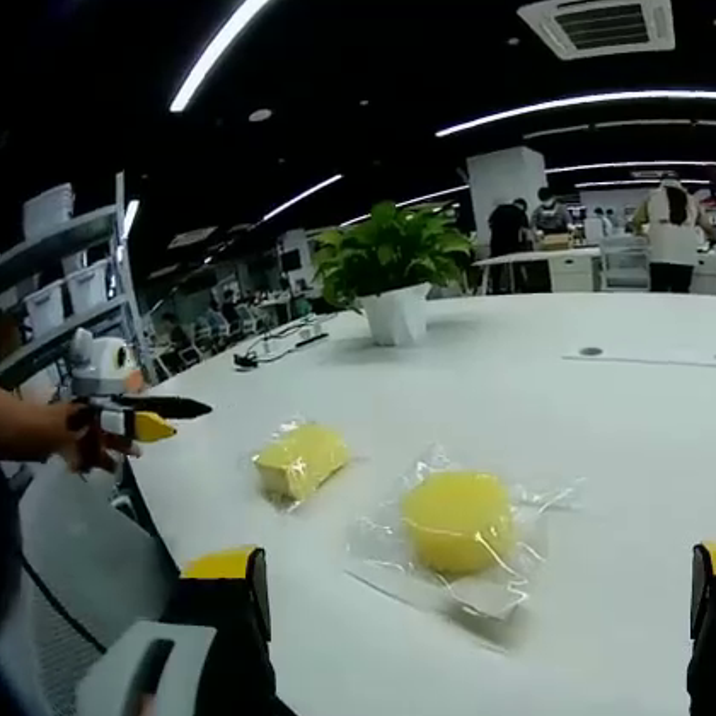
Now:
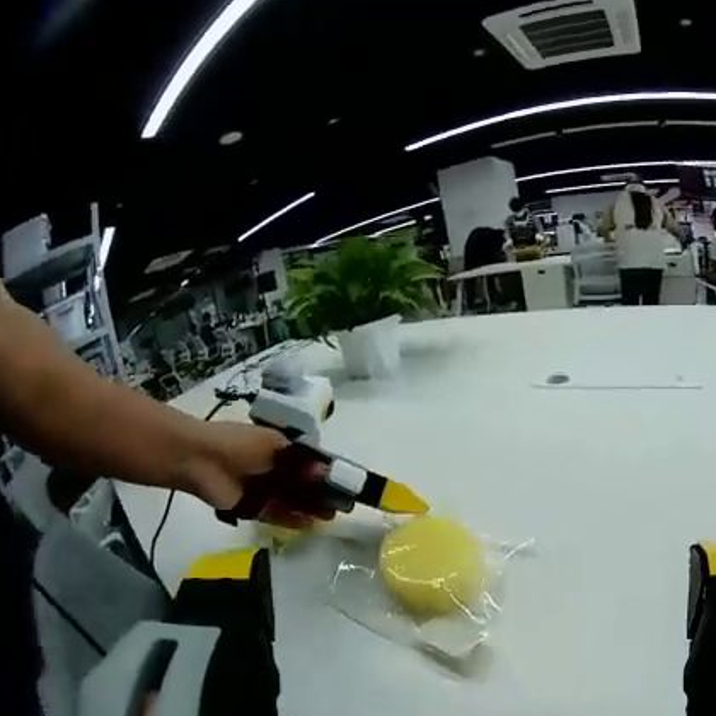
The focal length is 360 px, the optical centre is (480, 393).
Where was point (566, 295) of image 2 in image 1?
[593, 287]
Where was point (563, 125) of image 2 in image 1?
[595, 119]
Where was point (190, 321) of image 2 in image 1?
[211, 298]
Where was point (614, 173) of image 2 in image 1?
[644, 170]
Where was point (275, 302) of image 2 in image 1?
[299, 281]
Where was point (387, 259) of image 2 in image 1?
[418, 228]
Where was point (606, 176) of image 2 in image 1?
[635, 173]
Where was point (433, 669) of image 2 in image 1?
[460, 633]
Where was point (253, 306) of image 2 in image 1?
[276, 284]
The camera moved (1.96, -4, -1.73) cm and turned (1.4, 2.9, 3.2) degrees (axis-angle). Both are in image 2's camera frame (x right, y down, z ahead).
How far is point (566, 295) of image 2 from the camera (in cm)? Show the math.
Same point in image 1: (593, 287)
Lens distortion: too large to triangulate
Depth ≈ 304.7 cm
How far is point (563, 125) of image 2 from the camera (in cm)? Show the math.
Same point in image 1: (595, 119)
Lens distortion: too large to triangulate
Depth ≈ 375.4 cm
